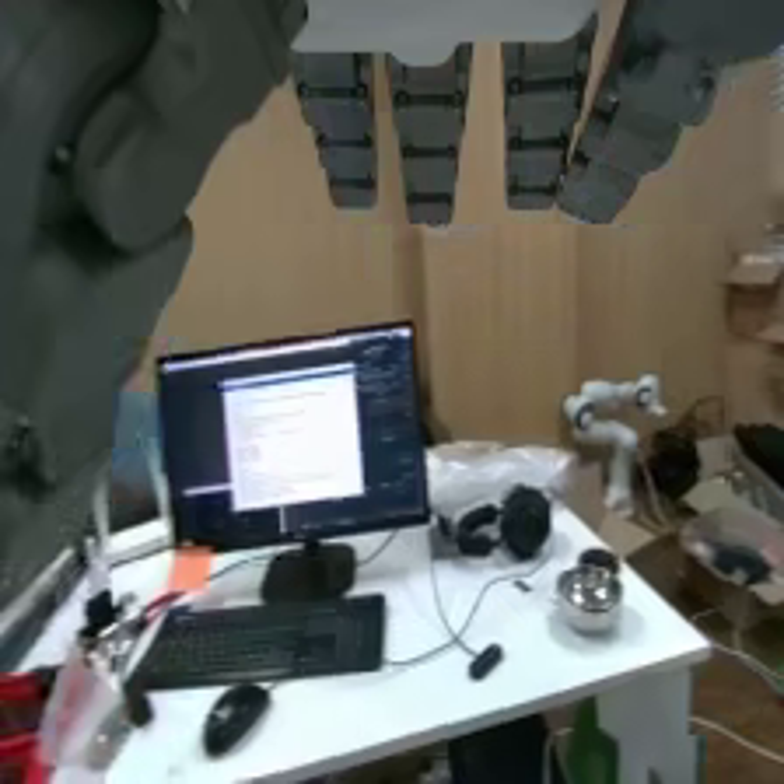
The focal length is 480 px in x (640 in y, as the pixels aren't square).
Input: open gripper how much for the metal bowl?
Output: 107 mm
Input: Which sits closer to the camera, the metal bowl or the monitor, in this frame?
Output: The metal bowl
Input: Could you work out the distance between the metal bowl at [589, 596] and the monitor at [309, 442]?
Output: 586 mm
